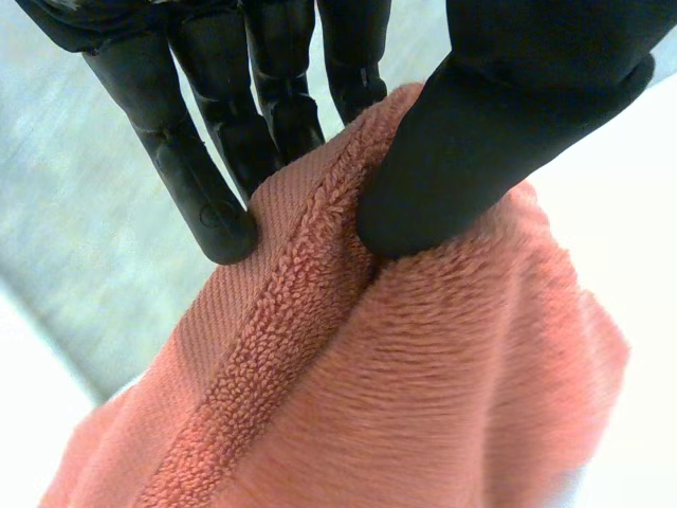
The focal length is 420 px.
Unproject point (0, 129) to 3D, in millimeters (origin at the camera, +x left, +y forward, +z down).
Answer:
(395, 480, -149)

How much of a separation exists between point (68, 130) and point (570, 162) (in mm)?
640

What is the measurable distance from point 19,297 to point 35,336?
5.3 cm

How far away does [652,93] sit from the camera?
2.093ft

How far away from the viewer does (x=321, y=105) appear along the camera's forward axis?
0.560 metres

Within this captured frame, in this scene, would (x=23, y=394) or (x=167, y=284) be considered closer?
(x=23, y=394)

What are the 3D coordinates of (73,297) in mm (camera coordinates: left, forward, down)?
(347, 538, 53)

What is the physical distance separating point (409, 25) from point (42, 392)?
0.651 metres

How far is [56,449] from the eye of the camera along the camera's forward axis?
0.448 m

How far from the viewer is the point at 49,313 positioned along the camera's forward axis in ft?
1.754

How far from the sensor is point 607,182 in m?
0.455

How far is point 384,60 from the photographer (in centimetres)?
56.7

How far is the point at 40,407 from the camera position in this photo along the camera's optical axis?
18.11 inches

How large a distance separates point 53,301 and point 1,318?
6.0 cm

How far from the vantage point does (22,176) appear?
49.5cm

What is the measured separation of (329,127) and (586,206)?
330mm

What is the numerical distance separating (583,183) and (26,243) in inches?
26.62

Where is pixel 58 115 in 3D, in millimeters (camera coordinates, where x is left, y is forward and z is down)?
(334, 490, -169)

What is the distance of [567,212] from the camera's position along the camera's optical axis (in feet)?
1.467
